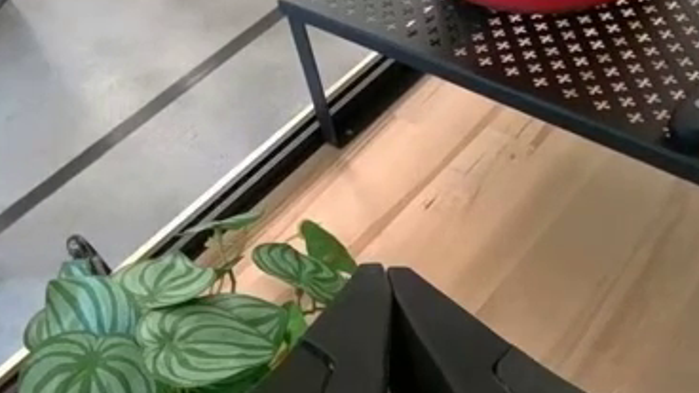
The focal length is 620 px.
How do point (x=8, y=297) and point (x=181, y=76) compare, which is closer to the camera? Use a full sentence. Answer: Of point (x=8, y=297) and point (x=181, y=76), the shallower in depth is point (x=8, y=297).
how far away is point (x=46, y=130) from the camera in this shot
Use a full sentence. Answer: Point (x=46, y=130) is at a depth of 205 cm.
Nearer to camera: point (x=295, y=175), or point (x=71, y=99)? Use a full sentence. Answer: Weighing point (x=295, y=175) against point (x=71, y=99) for camera distance, the nearer is point (x=295, y=175).
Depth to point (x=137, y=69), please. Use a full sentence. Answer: The distance between the lens and point (x=137, y=69) is 218 cm.
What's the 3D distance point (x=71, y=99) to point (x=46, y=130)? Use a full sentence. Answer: The distance separating point (x=71, y=99) and point (x=46, y=130) is roughly 16 cm.
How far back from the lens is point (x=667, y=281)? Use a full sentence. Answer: Measured from the camera, point (x=667, y=281) is 37 cm away.
